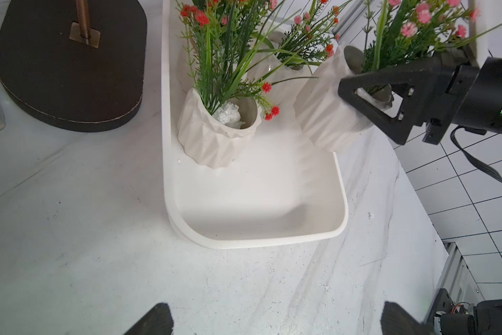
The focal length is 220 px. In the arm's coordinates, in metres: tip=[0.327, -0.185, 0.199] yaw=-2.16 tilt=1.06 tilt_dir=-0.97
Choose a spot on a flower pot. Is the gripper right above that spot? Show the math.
Flower pot: at (213, 143)
Going straight down, the gripper lands at: (174, 309)
Offset right in the picture ≈ 0.001 m
Offset up in the picture ≈ 0.161 m
Picture right, in the arm's axes = (cos(yaw), sin(yaw)) = (cos(-2.16), sin(-2.16)) = (-0.556, -0.831)
Picture up, in the arm's axes = (-sin(yaw), cos(yaw)) = (0.831, -0.556)
Move = offset right × picture right + offset up × picture up = 0.001 × (-0.556, -0.831) + 0.161 × (0.831, -0.556) = (0.133, -0.090) m
Goal = tip + move = (0.327, -0.185) + (0.133, -0.090) = (0.460, -0.275) m
Length of the move = √(0.133² + (-0.090)²) = 0.161 m
Lined up (within 0.02 m)? 0.161 ≥ 0.02, so no
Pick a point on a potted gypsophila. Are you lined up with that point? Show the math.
Potted gypsophila: at (418, 26)
Going straight down, the gripper lands at: (174, 309)
Offset right in the picture ≈ 0.105 m
Offset up in the picture ≈ 0.198 m
Picture right, in the arm's axes = (cos(yaw), sin(yaw)) = (cos(-2.16), sin(-2.16)) = (-0.556, -0.831)
Picture up, in the arm's axes = (-sin(yaw), cos(yaw)) = (0.831, -0.556)
Move = offset right × picture right + offset up × picture up = 0.105 × (-0.556, -0.831) + 0.198 × (0.831, -0.556) = (0.106, -0.197) m
Goal = tip + move = (0.327, -0.185) + (0.106, -0.197) = (0.433, -0.382) m
Length of the move = √(0.106² + (-0.197)²) = 0.224 m
Lined up (within 0.02 m)? 0.224 ≥ 0.02, so no
